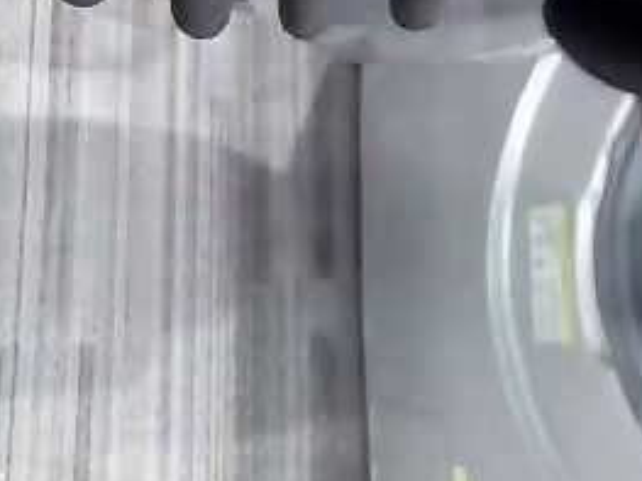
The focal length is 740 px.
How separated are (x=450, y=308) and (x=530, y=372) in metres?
0.098

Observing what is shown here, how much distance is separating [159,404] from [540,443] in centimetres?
30.1

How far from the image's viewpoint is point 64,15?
1.955ft

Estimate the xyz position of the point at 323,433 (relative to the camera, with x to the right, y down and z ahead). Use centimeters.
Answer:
(0.2, 16.9, 69.5)

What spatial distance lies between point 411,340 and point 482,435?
0.106 metres

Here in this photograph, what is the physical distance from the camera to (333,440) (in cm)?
70.0

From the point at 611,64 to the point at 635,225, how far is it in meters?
0.432

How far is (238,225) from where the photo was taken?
66.4 centimetres

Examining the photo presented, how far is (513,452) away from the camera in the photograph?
0.554 metres

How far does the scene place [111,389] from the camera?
2.014ft

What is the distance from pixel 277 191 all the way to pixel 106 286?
0.558 ft

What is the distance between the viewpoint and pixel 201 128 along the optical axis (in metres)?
0.651

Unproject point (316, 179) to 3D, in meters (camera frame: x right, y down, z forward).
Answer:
(-0.006, -0.060, 0.701)

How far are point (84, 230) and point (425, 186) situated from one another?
291 millimetres

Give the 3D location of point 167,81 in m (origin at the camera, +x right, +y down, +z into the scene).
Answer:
(-0.137, -0.140, 0.637)

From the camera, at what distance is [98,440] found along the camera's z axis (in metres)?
0.610

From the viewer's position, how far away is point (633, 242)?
1.543 ft

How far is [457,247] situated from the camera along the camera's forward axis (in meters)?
0.611
